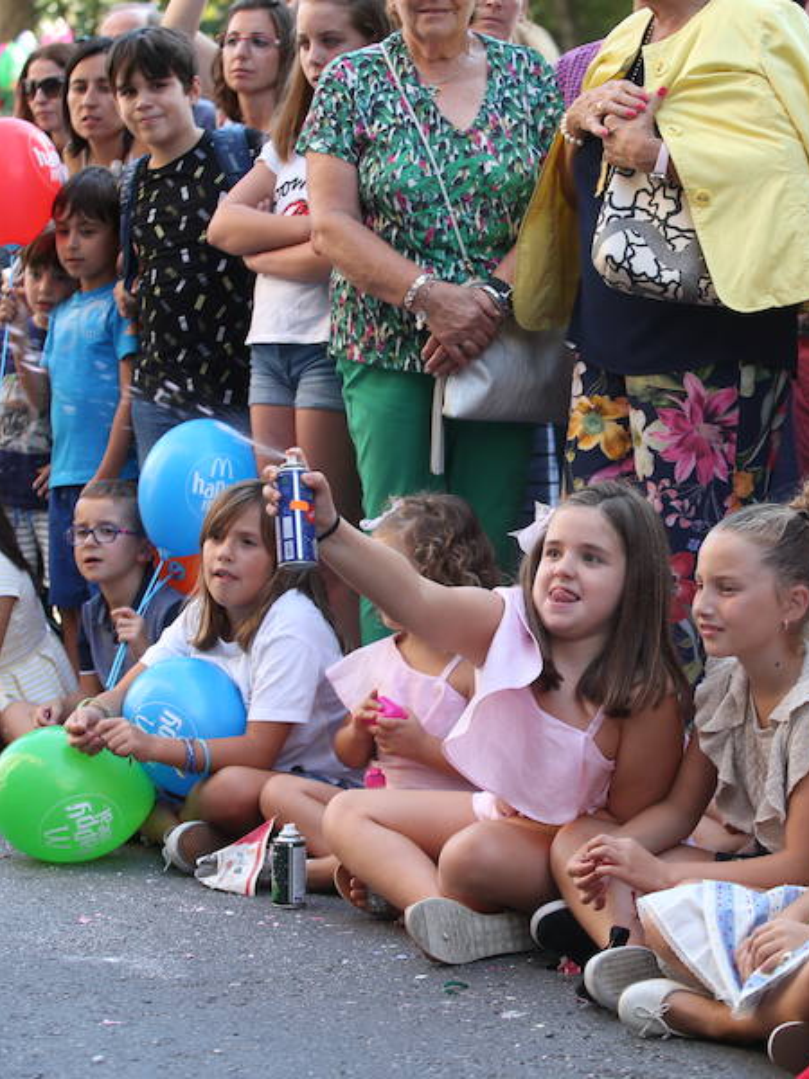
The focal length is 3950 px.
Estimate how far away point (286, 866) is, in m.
9.105
